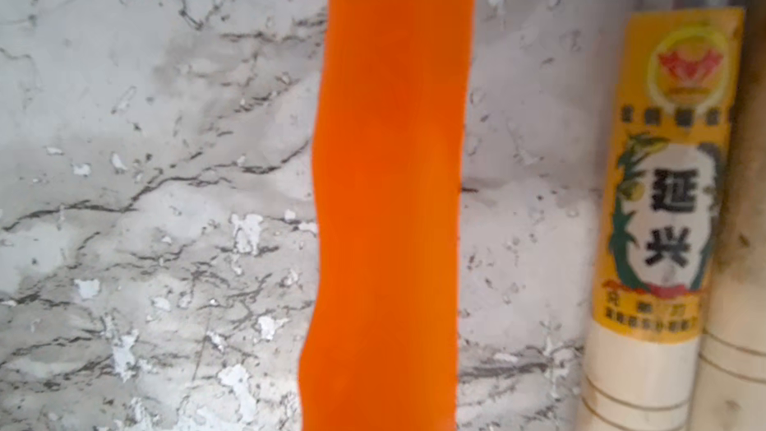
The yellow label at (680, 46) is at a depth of 10.4 centimeters.
